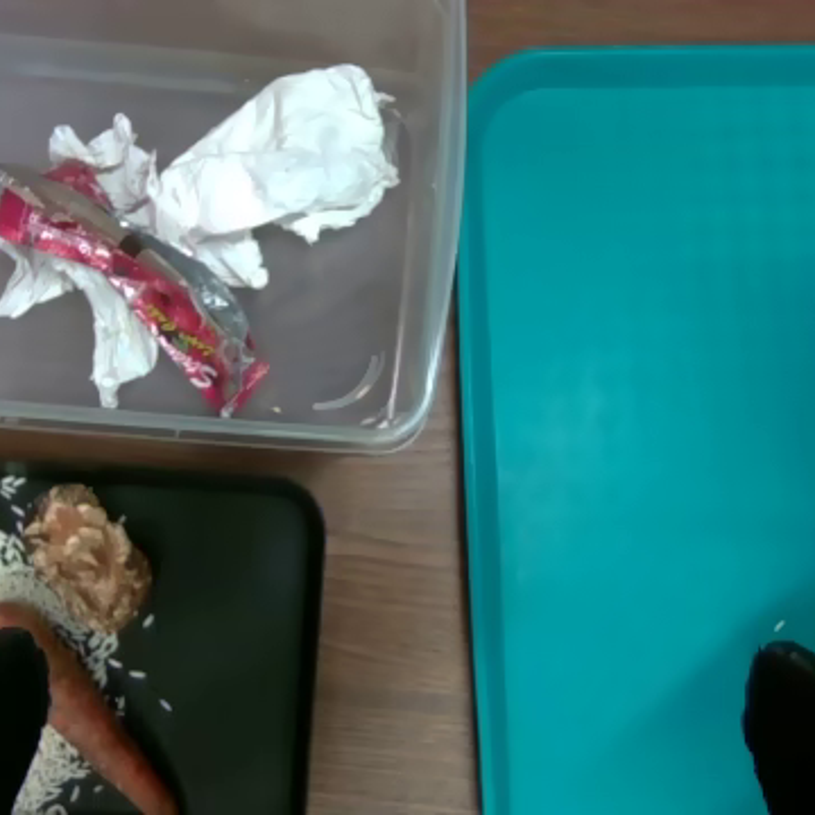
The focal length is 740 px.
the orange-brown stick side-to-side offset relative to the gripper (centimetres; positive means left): 13.3
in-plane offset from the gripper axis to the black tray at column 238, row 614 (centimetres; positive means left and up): [7.4, -16.3]
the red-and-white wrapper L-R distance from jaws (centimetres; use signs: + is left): 11.7
